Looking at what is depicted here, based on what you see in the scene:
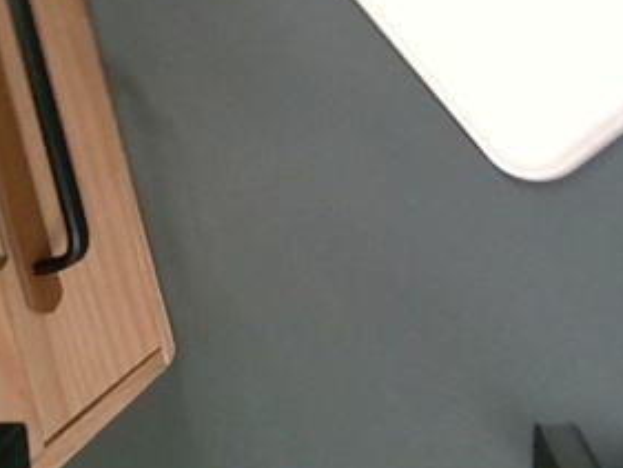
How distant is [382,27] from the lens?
0.515 m

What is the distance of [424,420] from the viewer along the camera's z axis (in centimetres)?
57.5

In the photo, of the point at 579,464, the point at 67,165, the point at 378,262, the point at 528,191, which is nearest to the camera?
the point at 579,464

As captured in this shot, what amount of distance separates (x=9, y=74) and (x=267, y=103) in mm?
161

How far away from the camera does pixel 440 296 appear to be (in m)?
0.552

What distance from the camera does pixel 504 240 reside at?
53.2cm

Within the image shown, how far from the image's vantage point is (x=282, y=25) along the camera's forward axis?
53.3 cm

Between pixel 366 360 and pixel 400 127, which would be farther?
pixel 366 360

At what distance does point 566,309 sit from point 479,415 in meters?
0.091

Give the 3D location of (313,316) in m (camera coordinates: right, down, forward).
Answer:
(0.002, 0.053, 0.578)

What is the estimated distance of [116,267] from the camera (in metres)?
0.547

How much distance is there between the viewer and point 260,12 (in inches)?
21.04

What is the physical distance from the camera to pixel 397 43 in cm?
51.5

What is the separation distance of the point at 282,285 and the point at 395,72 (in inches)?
6.35

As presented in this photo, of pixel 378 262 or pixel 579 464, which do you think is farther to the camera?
pixel 378 262

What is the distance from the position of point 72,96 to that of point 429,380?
0.956ft

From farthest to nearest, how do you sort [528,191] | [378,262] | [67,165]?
[378,262] → [528,191] → [67,165]

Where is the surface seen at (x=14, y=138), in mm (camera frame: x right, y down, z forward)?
(-160, -52, 458)

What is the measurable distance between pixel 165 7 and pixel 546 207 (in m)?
0.275

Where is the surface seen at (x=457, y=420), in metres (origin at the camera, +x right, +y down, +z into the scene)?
(0.095, 0.120, 0.569)

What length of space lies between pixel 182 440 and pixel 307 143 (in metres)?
0.237

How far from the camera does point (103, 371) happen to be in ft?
1.694

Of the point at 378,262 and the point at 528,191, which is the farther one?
the point at 378,262
